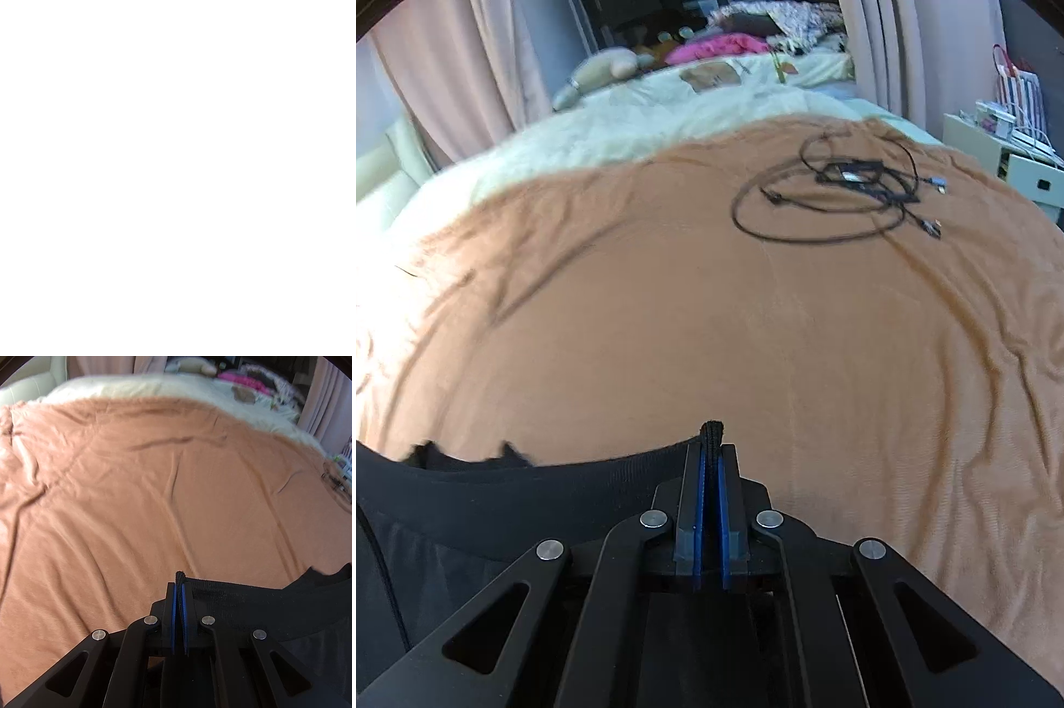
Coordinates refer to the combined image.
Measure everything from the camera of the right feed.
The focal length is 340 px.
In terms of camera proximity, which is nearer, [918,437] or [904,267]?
[918,437]

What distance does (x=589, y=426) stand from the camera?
0.769 ft

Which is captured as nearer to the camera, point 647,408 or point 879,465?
point 879,465

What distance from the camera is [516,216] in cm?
59.0

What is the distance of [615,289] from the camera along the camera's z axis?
1.130 feet

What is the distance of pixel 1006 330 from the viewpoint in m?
0.188

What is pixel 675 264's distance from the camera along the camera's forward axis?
0.344m

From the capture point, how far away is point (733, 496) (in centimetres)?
8.5

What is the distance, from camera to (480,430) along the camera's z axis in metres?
0.263

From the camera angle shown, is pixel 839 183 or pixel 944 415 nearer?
pixel 944 415

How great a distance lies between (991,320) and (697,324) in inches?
9.17

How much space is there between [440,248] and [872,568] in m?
0.978

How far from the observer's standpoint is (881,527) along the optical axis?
0.141 m

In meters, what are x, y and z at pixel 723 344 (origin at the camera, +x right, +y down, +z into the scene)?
(0.010, -0.007, 0.252)

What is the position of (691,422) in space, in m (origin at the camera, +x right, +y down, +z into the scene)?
(-0.011, 0.042, 0.215)

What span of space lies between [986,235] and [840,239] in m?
0.164

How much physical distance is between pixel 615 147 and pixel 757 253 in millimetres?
539

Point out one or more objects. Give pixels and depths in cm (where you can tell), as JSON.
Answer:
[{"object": "garment", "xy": [496, 502]}, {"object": "cream blanket", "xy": [632, 125], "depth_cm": 71.2}, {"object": "bedspread", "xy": [769, 339], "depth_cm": 24.5}]
